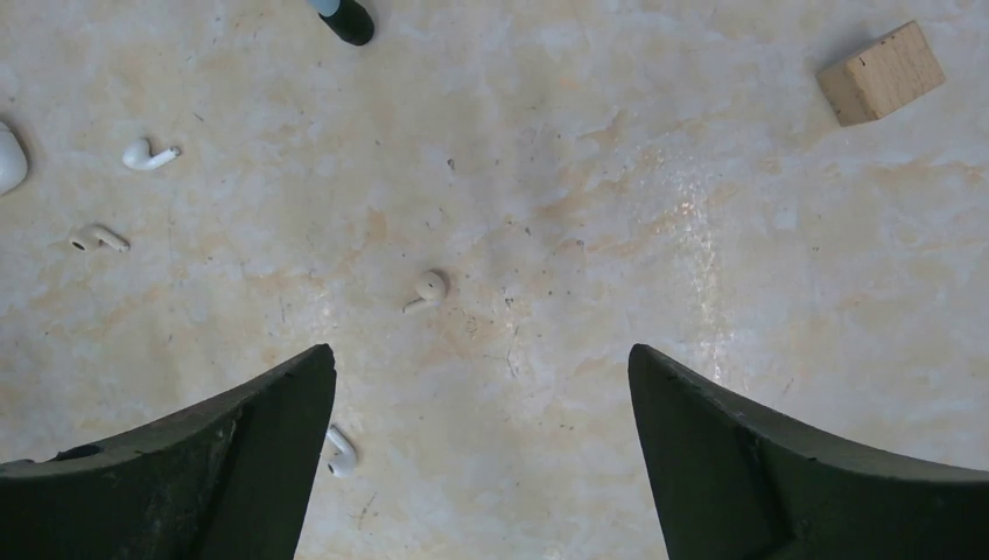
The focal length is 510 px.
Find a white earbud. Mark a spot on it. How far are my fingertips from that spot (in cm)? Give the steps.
Where the fingertips would meet: pixel (481, 353), depth ≈ 14.9 cm
White earbud: pixel (344, 455), depth ≈ 32.3 cm
Forward = object depth - fingertip depth = 32.3 - 14.9 = 17.4 cm
Right of the fingertips ≈ -9.3 cm
Down from the fingertips ≈ 9.0 cm
Straight-line distance = sqrt(forward^2 + right^2 + down^2) = sqrt(17.4^2 + (-9.3)^2 + 9.0^2) = 21.7 cm
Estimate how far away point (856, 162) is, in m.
0.250
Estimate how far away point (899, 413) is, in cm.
26.9
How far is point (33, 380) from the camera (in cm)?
35.5
